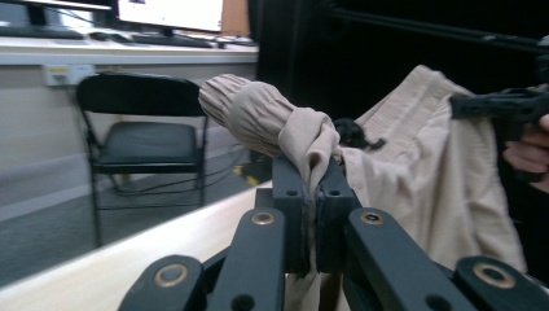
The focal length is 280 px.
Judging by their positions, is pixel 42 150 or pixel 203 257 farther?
pixel 42 150

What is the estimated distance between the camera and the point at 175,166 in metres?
1.175

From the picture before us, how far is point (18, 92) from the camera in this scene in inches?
46.52

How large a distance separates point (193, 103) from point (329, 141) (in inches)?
40.63

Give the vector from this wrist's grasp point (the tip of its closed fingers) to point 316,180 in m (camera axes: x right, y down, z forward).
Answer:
(0.005, 0.001, -0.019)

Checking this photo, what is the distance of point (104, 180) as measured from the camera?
152.9 cm

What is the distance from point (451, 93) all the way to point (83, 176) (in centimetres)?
171.1

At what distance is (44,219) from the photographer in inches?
53.04

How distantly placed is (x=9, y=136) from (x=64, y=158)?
227 millimetres

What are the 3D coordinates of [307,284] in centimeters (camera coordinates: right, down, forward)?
(1.0, 4.1, 9.0)

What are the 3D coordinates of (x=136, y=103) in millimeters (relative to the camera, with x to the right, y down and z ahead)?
(-503, -192, 1019)

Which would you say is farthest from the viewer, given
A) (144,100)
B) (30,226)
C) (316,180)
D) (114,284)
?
(30,226)

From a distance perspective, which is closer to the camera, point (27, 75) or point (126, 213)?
point (27, 75)

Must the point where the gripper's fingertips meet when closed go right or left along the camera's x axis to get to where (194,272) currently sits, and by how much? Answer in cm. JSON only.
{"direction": "left", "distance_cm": 2.5}

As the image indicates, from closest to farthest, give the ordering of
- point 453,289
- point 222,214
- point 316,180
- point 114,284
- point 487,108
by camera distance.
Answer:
point 453,289 → point 316,180 → point 487,108 → point 114,284 → point 222,214

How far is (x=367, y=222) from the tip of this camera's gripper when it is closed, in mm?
46

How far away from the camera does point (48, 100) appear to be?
1256 millimetres

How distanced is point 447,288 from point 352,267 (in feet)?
0.094

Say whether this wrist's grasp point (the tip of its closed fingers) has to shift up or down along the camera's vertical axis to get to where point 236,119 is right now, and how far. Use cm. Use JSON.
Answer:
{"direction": "up", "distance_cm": 2.3}

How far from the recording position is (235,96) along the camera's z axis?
12.8 cm

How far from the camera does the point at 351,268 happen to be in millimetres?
75

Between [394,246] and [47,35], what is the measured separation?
5.804 feet

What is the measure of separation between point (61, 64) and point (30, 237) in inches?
30.85

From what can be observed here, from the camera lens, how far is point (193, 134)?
1390mm

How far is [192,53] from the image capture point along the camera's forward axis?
1.547 meters

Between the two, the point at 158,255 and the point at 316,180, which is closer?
the point at 316,180

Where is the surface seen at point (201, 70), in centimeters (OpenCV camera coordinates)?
(-43.4, -50.3, 166.0)
